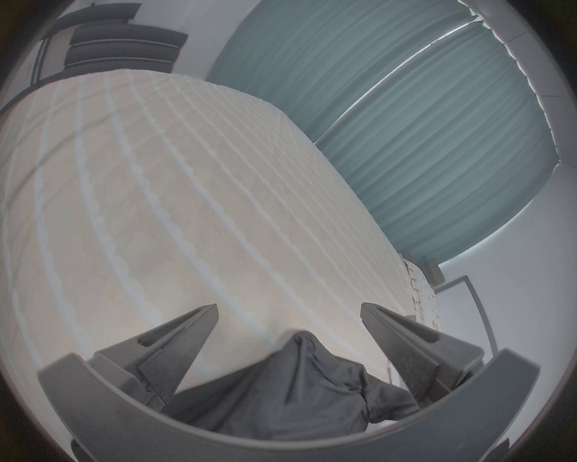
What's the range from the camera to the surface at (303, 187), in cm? Roughly 47.1 cm.
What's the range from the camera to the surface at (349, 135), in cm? Roughly 112.2 cm.
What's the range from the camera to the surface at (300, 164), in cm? Roughly 56.6 cm.
